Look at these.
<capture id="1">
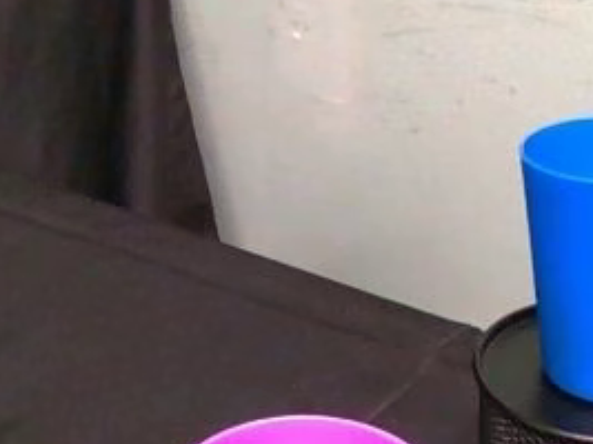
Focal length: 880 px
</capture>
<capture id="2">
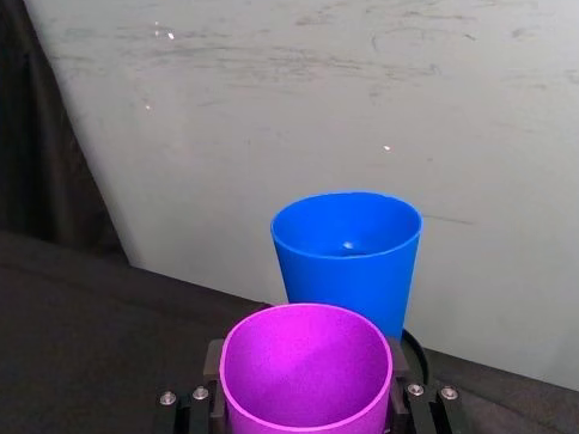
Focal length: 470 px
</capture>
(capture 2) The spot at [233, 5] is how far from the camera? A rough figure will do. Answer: 59cm
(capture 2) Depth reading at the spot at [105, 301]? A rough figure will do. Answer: 45cm
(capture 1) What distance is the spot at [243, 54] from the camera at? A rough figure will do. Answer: 97cm
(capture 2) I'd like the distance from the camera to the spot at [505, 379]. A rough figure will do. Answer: 34cm
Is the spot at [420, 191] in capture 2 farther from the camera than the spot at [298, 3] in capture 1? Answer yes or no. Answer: no
